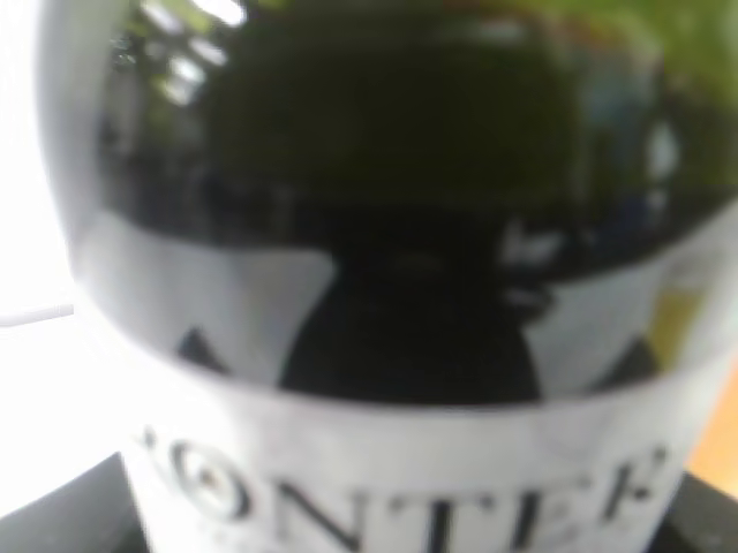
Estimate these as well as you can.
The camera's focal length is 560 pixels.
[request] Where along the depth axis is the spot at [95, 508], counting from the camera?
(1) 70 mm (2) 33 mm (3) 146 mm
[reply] (1)
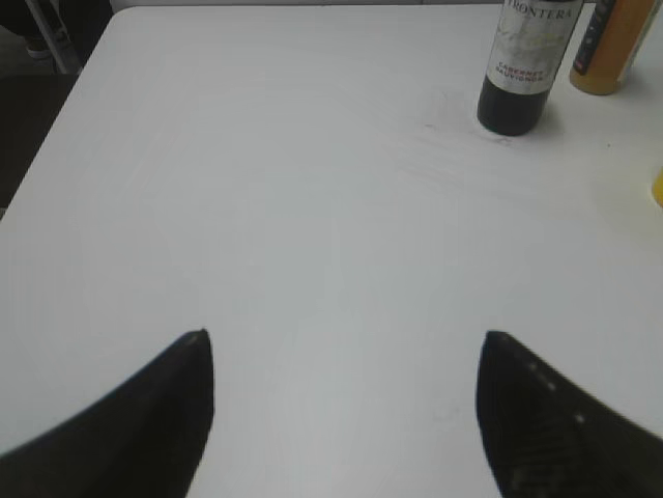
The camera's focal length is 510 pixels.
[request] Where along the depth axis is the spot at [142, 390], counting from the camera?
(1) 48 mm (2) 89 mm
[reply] (2)
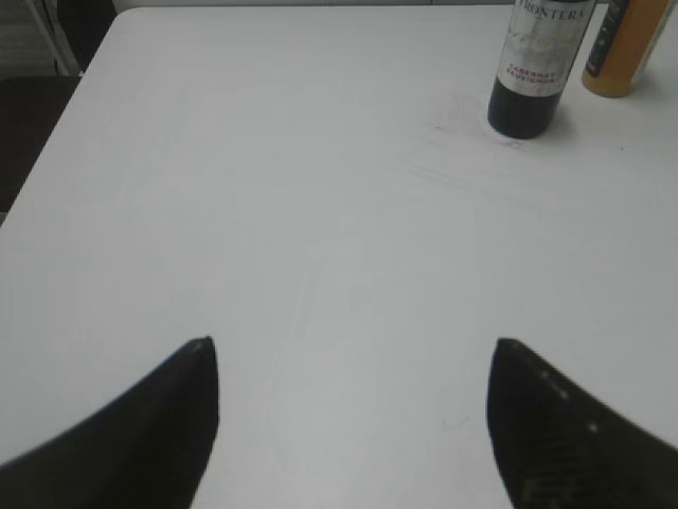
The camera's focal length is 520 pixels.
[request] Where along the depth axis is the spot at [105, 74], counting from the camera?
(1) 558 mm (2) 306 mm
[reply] (1)
